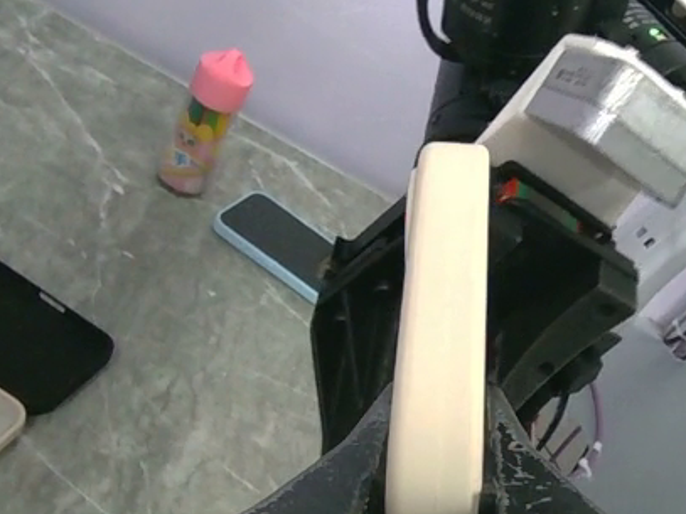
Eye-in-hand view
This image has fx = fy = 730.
- more remote of pixel (x=514, y=499) and pixel (x=66, y=58): pixel (x=66, y=58)
- which nearer pixel (x=167, y=5) or pixel (x=73, y=494): pixel (x=73, y=494)
- pixel (x=605, y=393) depth from viewpoint: 73 cm
- depth to pixel (x=204, y=258): 63 cm
- camera range to pixel (x=61, y=487): 44 cm
- distance from pixel (x=167, y=5) to pixel (x=73, y=494): 54 cm
